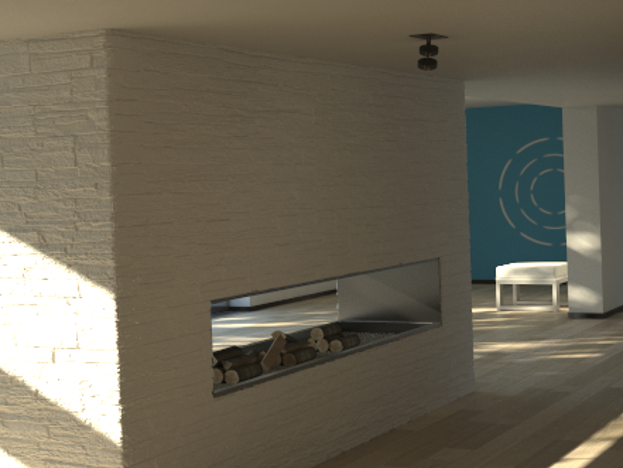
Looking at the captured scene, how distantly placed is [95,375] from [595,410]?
11.6 ft

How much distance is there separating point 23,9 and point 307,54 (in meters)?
2.04

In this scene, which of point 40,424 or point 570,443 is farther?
point 570,443

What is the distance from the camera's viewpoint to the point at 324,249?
614cm

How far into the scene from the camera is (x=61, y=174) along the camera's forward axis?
15.5 feet

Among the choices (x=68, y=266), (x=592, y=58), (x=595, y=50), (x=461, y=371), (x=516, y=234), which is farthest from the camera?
(x=516, y=234)

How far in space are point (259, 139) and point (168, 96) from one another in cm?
74

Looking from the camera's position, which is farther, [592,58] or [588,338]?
[588,338]

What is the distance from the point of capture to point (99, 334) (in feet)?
15.3

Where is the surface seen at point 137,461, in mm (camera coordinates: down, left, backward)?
(858, 657, -4722)

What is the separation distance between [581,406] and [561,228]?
811cm

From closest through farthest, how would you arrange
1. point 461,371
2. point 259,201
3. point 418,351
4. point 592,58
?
1. point 259,201
2. point 592,58
3. point 418,351
4. point 461,371

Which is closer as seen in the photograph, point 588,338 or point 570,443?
point 570,443

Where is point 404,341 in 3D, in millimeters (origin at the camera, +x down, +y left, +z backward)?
(595, -516, -6995)

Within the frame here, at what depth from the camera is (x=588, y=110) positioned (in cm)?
1156

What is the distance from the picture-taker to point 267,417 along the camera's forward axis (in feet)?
18.4

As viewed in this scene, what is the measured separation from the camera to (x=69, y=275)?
4718 millimetres

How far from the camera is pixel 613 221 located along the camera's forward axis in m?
12.0

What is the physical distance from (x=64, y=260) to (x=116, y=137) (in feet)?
1.70

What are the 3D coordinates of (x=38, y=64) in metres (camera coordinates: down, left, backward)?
(-0.65, 1.04, -4.73)

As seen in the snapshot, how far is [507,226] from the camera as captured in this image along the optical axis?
51.0 feet

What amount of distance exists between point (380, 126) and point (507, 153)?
901 centimetres

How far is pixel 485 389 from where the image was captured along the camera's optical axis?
802 cm
